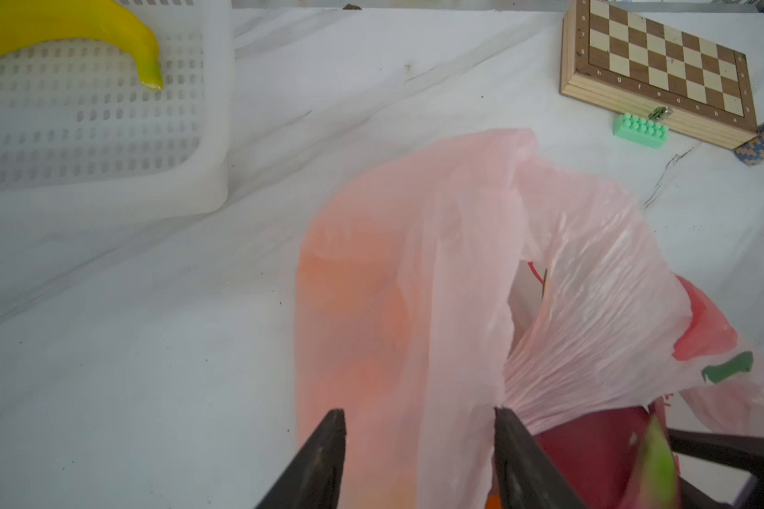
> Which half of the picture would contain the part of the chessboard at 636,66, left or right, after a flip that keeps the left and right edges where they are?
right
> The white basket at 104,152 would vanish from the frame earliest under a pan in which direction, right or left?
right
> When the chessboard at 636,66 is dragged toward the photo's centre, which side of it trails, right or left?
right
